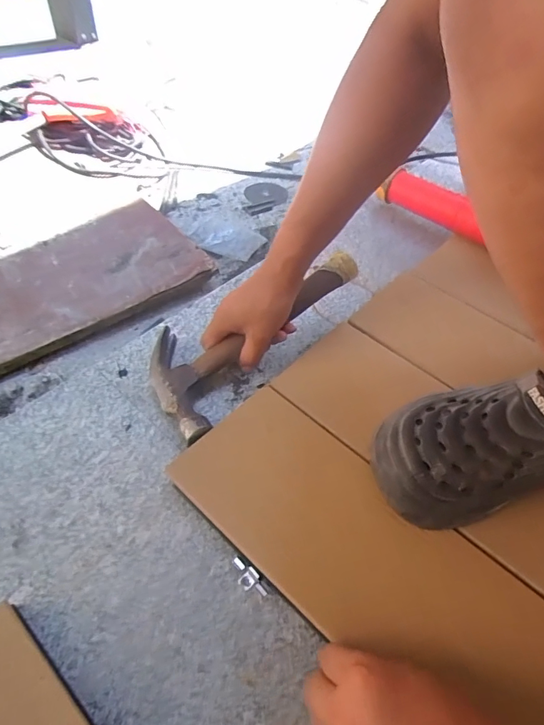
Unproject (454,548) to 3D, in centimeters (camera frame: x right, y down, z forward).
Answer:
(17.1, 17.4, 39.9)

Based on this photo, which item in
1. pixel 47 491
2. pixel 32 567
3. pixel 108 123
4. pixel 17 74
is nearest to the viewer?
pixel 32 567

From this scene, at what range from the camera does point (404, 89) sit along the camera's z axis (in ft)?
1.110

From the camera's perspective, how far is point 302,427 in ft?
1.497

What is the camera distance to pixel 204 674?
33.0 cm

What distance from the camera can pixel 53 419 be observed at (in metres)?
0.459

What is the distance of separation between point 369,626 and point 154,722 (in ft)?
0.575

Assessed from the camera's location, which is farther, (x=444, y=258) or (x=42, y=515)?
(x=444, y=258)

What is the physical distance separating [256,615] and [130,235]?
0.625 meters

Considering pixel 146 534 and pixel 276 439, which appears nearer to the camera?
pixel 146 534

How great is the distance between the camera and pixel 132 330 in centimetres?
64.6

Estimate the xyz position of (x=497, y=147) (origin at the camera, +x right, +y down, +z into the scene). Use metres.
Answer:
(0.088, -0.084, 0.167)

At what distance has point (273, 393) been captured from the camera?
18.56 inches

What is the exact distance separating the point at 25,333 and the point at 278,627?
489 mm

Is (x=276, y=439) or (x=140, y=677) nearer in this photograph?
(x=140, y=677)

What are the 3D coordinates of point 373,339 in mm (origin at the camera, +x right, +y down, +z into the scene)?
(133, -30, 557)

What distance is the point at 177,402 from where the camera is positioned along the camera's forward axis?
0.455m

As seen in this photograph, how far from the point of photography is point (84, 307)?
0.622m

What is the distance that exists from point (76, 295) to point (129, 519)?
14.84 inches

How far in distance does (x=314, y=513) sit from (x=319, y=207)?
0.961 feet

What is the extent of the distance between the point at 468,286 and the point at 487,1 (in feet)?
1.749

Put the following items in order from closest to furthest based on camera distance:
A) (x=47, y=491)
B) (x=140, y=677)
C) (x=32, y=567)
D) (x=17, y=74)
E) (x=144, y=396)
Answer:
1. (x=140, y=677)
2. (x=32, y=567)
3. (x=47, y=491)
4. (x=144, y=396)
5. (x=17, y=74)

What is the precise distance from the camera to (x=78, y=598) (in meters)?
0.356
